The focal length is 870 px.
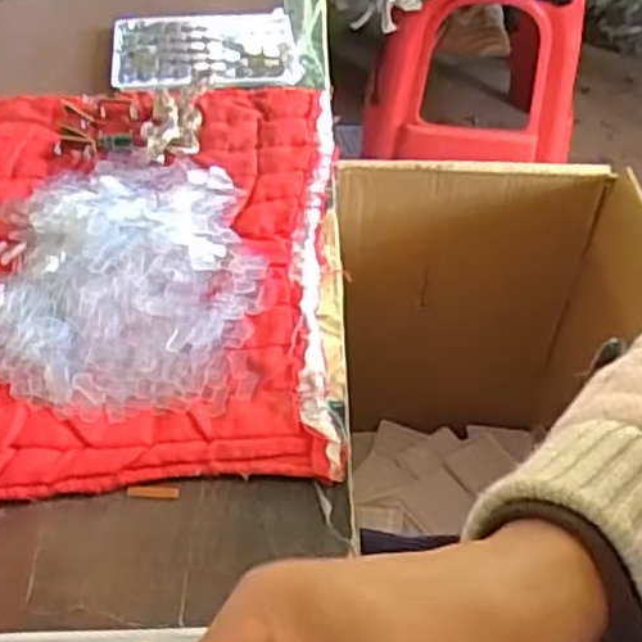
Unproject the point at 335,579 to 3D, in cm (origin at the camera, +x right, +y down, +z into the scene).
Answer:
(0.4, 6.8, 22.6)

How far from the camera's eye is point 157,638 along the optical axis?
0.306 meters

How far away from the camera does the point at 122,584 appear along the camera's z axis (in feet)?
1.129

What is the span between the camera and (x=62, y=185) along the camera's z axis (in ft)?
1.646

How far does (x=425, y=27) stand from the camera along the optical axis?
157.2cm

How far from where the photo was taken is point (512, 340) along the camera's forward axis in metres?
1.095

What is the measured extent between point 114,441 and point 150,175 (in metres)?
0.192

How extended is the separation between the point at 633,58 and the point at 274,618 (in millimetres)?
2059

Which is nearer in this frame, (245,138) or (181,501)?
(181,501)

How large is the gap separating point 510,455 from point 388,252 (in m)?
0.339

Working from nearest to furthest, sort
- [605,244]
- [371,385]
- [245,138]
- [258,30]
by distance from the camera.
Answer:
[245,138], [258,30], [605,244], [371,385]

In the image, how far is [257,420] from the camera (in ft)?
1.295

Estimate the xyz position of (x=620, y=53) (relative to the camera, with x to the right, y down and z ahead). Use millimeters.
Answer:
(688, -615, 2015)

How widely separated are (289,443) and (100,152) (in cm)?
24.3

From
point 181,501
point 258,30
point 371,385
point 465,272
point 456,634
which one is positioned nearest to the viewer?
point 456,634

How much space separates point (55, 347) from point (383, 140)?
125.1 cm

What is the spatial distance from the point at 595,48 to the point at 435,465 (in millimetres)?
1268

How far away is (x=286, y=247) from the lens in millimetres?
475

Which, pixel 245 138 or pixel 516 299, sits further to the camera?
pixel 516 299

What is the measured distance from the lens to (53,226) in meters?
0.457

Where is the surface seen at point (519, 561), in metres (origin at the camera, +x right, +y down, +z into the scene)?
(0.054, 0.066, 0.239)

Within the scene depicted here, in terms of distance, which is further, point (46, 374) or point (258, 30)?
point (258, 30)

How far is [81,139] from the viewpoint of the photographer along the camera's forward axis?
0.529 m
